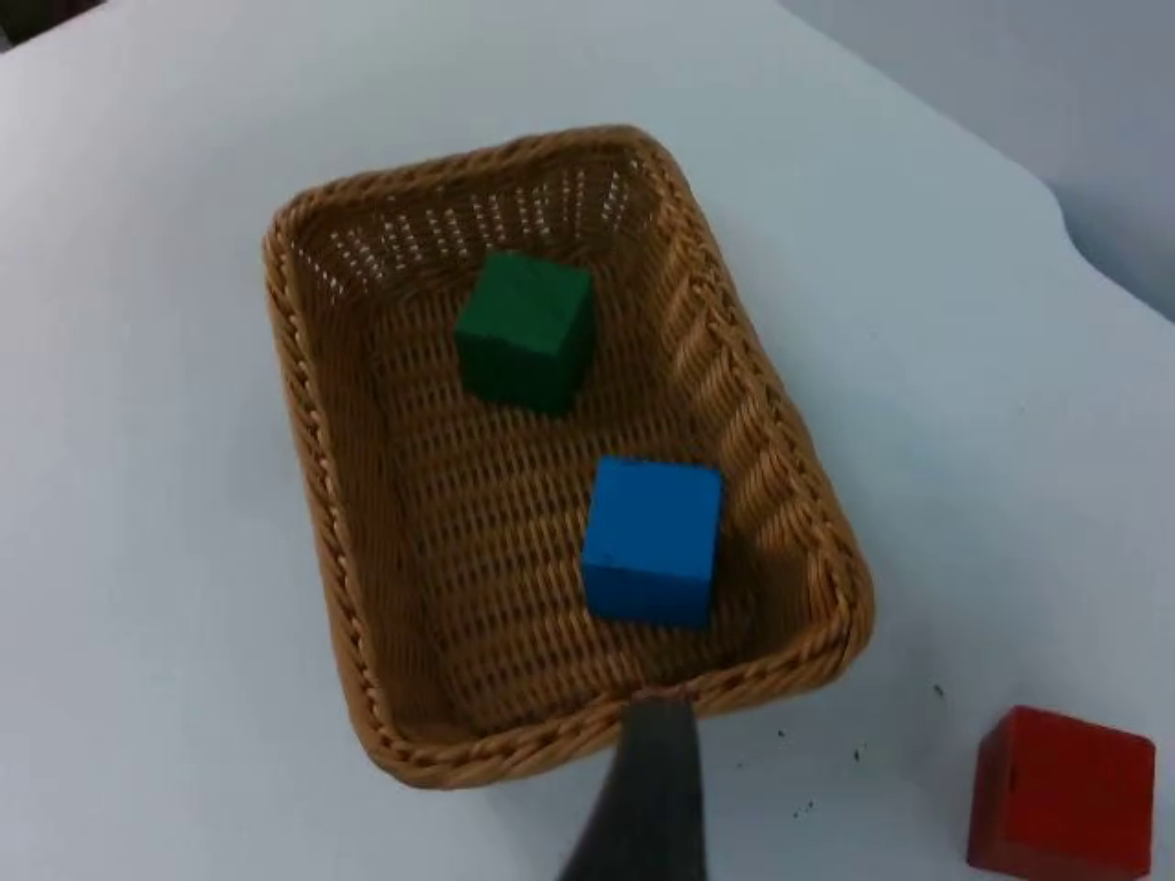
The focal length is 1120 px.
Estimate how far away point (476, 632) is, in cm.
46.7
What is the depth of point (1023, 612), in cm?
47.7
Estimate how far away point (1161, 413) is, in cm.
52.5
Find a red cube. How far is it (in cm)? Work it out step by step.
Location: (1063, 793)
Edges: (973, 787), (1152, 807)
Span in the image = sqrt((1152 - 973)^2 + (807 - 787)^2) = 180 px
True span: about 6.3 cm
Depth = focal length * true span / span in the image = 1120 * 6.3 / 180 = 39.2 cm
